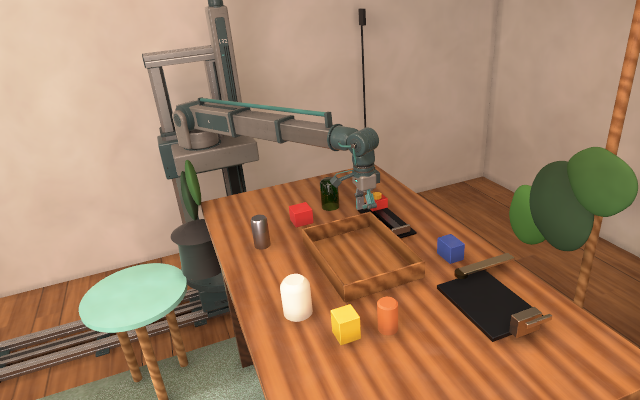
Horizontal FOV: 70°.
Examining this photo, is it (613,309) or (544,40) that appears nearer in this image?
(613,309)

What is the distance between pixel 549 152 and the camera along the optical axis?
2.85 meters

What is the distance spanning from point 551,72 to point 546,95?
0.14m

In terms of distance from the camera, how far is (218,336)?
7.037ft

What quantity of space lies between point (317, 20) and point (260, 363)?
84.48 inches

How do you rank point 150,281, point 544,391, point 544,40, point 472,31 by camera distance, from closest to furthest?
point 544,391 < point 150,281 < point 544,40 < point 472,31

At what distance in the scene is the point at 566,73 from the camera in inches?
102.59

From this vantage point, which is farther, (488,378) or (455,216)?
(455,216)

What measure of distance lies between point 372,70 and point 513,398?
91.79 inches

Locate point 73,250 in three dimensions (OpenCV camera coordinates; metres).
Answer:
(-1.405, 0.288, 2.606)

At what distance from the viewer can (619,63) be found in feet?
7.55

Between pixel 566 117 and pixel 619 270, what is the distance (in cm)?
90.9

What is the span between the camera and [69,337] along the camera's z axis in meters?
2.18

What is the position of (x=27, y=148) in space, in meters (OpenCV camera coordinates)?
(-1.485, -0.261, 2.321)

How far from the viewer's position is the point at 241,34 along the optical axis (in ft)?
8.13

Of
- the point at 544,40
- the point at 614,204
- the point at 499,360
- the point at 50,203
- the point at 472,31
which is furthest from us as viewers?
the point at 472,31

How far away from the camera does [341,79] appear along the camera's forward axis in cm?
278.7

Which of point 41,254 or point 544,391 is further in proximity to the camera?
point 41,254

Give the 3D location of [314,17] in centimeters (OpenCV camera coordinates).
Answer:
(-3.1, -103.1, 258.3)

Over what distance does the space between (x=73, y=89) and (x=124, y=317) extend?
1326mm

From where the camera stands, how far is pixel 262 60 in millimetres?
2572

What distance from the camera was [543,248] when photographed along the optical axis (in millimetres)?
2583

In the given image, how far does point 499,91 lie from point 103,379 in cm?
288.6
